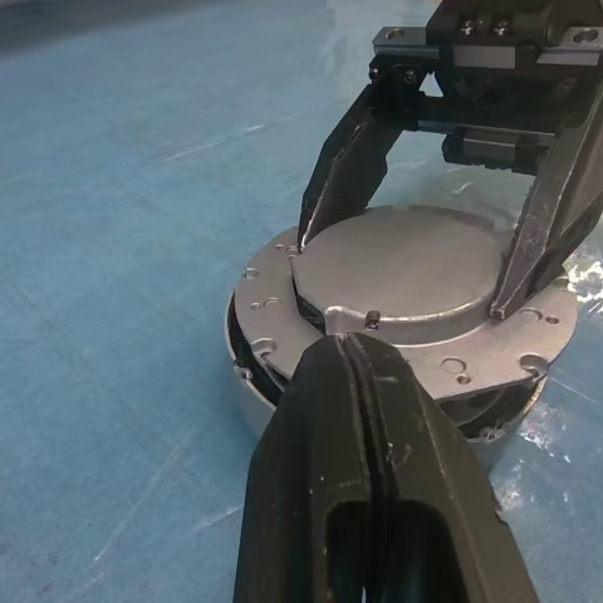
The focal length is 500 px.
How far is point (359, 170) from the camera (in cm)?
16.3
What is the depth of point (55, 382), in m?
0.180
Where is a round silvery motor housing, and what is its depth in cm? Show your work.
Position in the image: (400, 275)
Endpoints: (230, 305), (562, 349)
Span in the image = √((562 − 230)² + (349 − 305)²) = 335 px
Actual span ≈ 8.1 cm
Distance from the camera = focal length × actual span ÷ span in the image = 500 × 8.1 ÷ 335 = 12.1 cm
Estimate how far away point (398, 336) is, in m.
0.116
